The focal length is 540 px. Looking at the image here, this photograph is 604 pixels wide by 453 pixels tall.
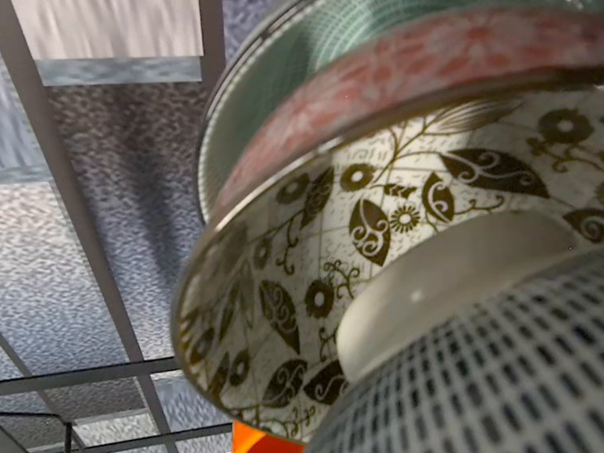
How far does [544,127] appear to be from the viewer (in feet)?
0.408

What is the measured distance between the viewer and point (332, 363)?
0.149 metres

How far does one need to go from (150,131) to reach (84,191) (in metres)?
0.063

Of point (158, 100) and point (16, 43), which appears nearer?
point (16, 43)

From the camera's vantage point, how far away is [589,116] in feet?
0.383

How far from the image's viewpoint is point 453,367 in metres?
0.065

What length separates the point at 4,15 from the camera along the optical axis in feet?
0.836

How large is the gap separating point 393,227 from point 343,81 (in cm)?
7.4

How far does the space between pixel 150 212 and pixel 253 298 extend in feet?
0.864

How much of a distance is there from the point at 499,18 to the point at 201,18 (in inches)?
8.71

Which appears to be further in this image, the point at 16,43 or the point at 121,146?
the point at 121,146

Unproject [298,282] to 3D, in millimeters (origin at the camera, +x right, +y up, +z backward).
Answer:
(0, -14, -141)

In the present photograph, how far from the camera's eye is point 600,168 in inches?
4.92

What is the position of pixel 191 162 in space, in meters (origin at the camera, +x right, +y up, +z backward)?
(-0.068, 0.037, -0.343)

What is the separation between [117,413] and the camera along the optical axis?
1.992 feet

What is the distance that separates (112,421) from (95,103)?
432 millimetres

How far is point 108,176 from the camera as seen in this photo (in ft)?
1.117

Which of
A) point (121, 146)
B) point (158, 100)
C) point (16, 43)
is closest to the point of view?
point (16, 43)

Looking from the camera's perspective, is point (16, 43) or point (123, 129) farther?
point (123, 129)

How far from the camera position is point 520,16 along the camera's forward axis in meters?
0.075

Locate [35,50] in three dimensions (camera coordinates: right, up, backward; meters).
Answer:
(-0.128, 0.079, -0.269)

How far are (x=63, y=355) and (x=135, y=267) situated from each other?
140mm

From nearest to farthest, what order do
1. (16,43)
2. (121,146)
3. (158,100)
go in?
(16,43) < (158,100) < (121,146)
